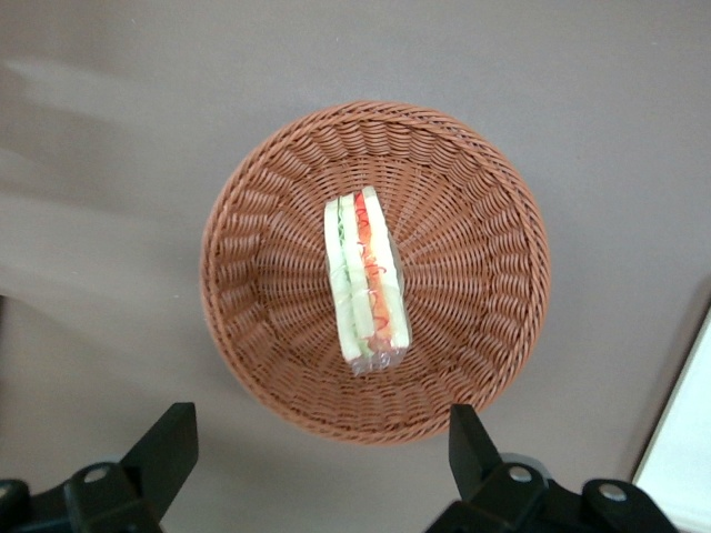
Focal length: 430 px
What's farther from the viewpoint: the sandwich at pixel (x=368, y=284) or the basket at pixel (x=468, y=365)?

The basket

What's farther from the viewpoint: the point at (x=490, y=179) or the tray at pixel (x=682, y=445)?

The tray at pixel (x=682, y=445)

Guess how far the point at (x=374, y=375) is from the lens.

41.7 cm

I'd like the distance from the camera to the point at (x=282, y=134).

34.3 cm

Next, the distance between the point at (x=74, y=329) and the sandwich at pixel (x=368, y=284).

32.5 cm

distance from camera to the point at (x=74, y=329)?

43.7 cm

